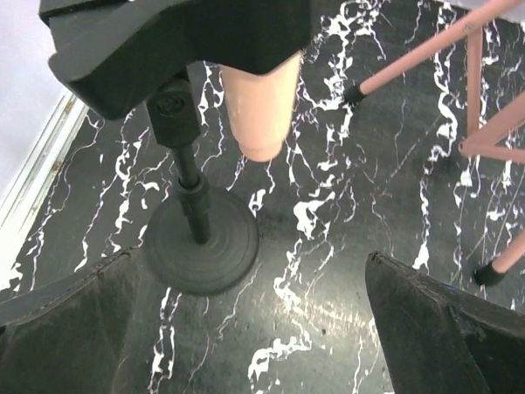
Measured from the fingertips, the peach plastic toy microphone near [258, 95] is 2.6 in away.
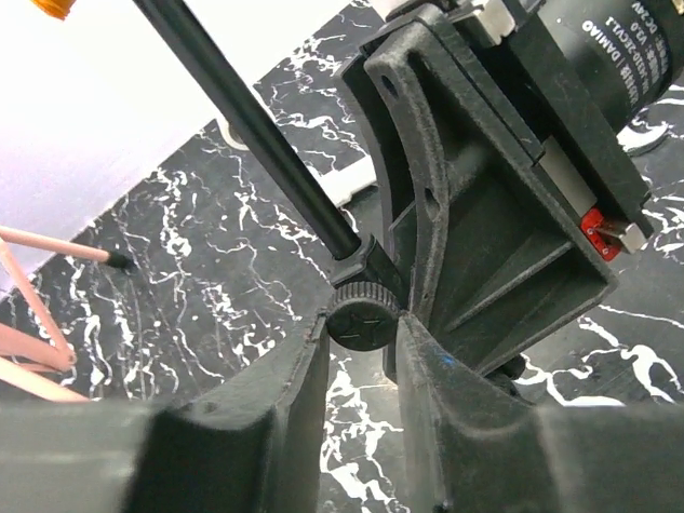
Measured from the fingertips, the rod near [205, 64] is 3.7 in away.
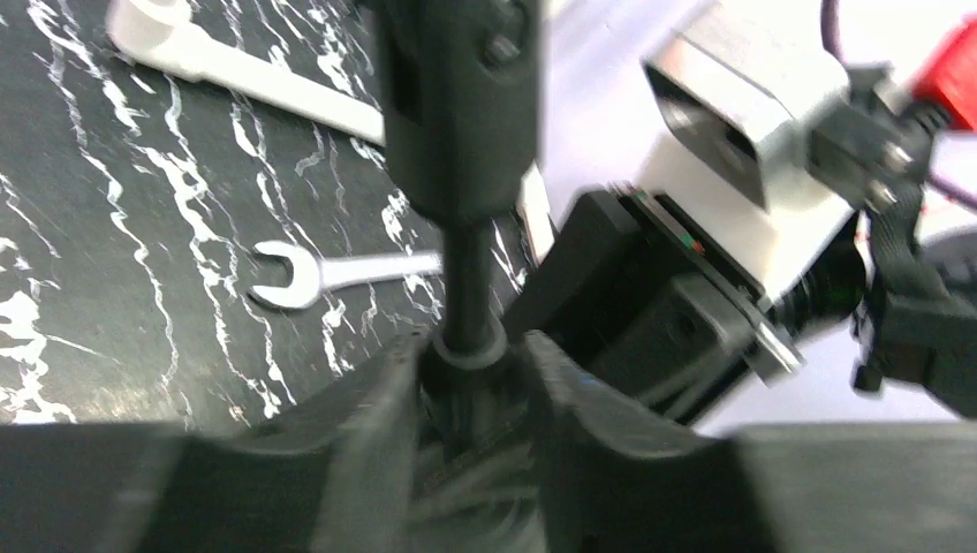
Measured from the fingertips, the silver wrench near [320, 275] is 8.5 in away.
